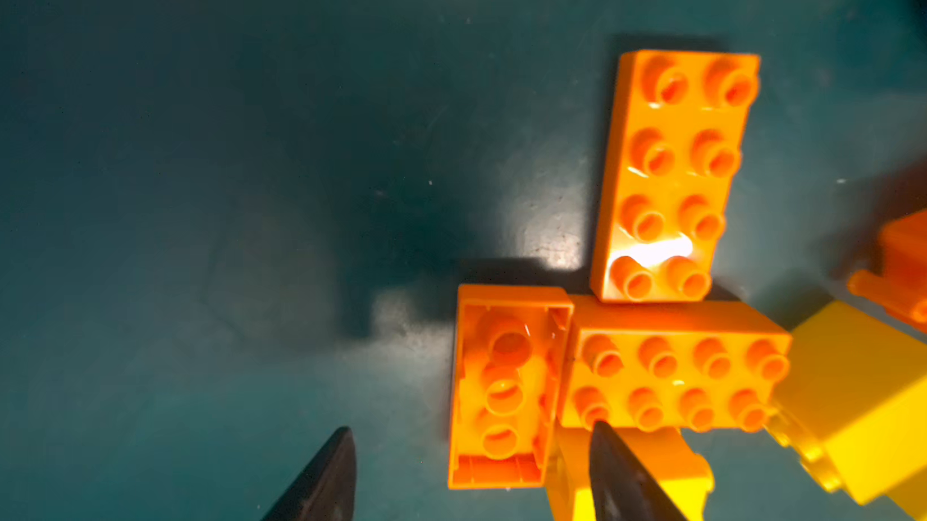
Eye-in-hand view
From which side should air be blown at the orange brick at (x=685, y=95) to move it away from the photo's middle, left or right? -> Left.
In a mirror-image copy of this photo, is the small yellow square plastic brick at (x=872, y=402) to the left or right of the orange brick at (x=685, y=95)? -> Left.
